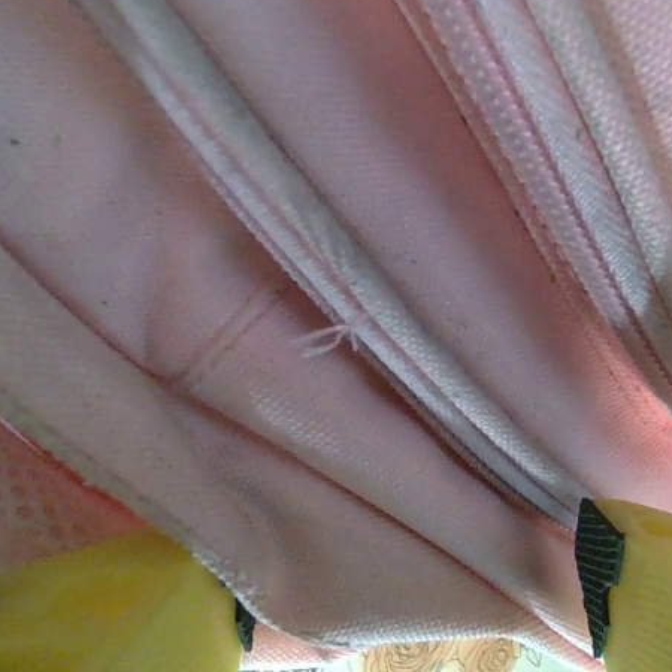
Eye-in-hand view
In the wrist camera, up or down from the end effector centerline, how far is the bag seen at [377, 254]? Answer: 0.047 metres up.
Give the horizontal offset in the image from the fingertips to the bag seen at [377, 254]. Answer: 0.006 metres to the left.
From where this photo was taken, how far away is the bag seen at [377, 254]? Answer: Approx. 0.073 metres.
